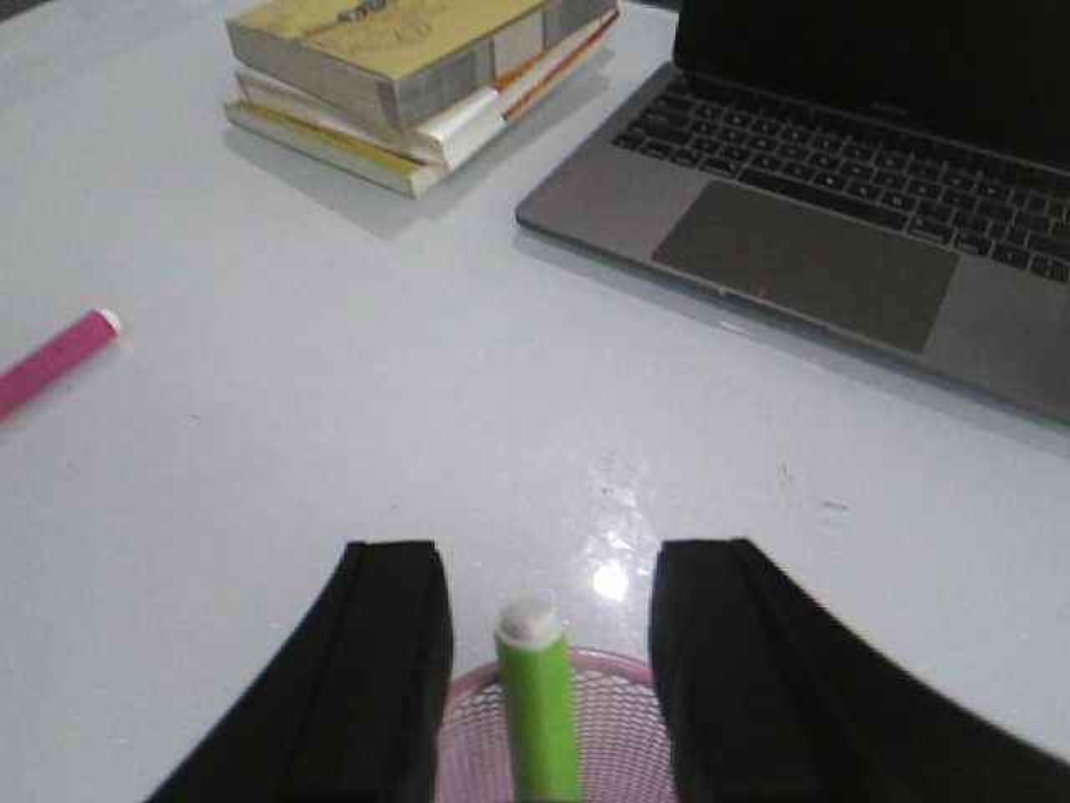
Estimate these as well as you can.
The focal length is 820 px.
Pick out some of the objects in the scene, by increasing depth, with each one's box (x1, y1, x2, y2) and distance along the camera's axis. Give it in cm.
1. green marker: [495, 601, 583, 803], 16.4 cm
2. pink marker: [0, 309, 122, 420], 36.0 cm
3. book: [227, 0, 615, 130], 44.9 cm
4. book: [236, 10, 619, 171], 46.2 cm
5. gray laptop: [517, 0, 1070, 423], 46.6 cm
6. book: [224, 12, 617, 197], 48.3 cm

